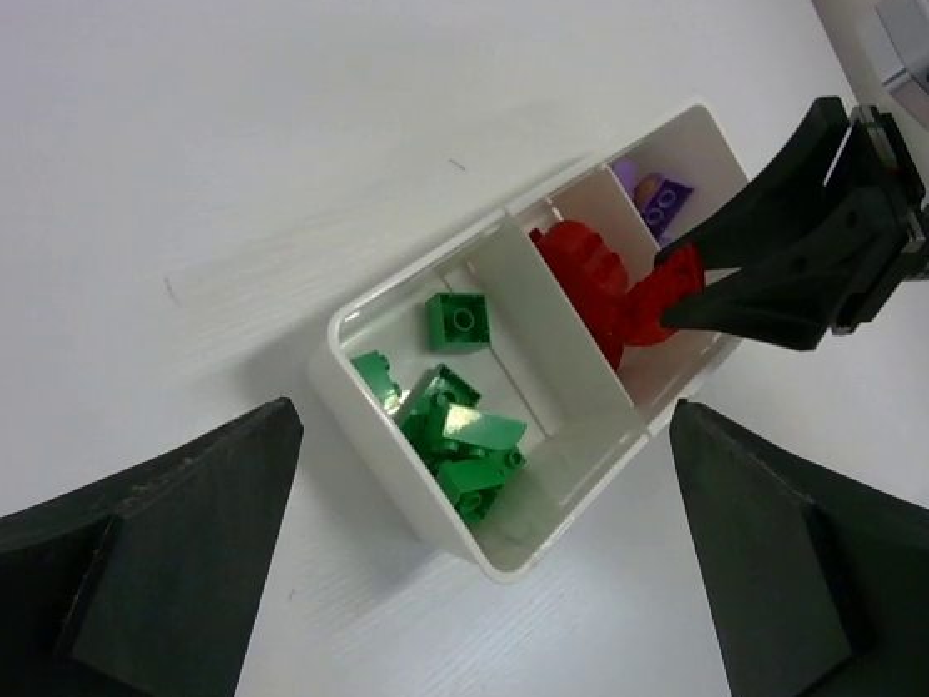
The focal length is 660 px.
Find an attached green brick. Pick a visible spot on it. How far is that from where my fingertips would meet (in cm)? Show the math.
Where the fingertips would meet: pixel (482, 417), depth ≈ 14.9 cm
Attached green brick: pixel (459, 325), depth ≈ 39.3 cm
Forward = object depth − fingertip depth = 39.3 − 14.9 = 24.4 cm
Right of the fingertips ≈ -2.5 cm
Down from the fingertips ≈ -2.4 cm
Distance = √(forward² + right² + down²) = √(24.4² + (-2.5)² + (-2.4)²) = 24.6 cm
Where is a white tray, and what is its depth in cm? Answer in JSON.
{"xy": [544, 376], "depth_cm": 41.8}
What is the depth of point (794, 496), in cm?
8.8
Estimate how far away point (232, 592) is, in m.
0.12
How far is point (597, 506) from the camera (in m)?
0.43
